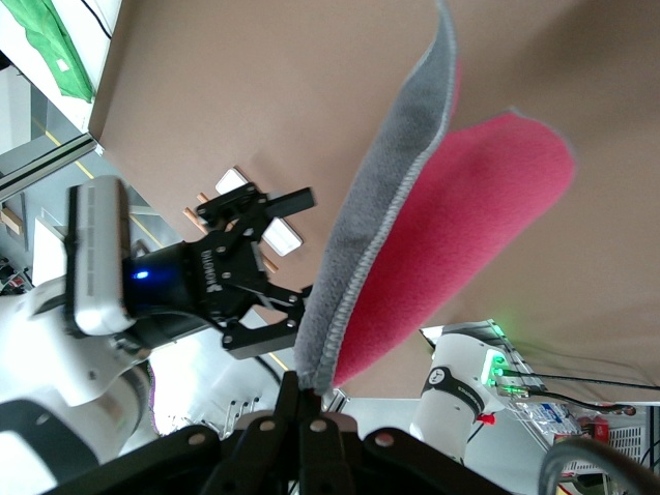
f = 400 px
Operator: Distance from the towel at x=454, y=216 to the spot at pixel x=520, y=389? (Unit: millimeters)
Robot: 792 mm.
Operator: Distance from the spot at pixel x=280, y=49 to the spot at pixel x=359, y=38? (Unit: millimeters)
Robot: 152 mm.
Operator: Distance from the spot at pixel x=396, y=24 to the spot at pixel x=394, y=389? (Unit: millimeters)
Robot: 1036 mm.
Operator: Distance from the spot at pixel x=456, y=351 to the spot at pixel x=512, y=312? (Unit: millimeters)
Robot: 151 mm.
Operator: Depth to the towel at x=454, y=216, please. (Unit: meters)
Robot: 0.213 m.
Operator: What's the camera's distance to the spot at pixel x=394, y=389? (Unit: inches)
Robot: 49.3 in.
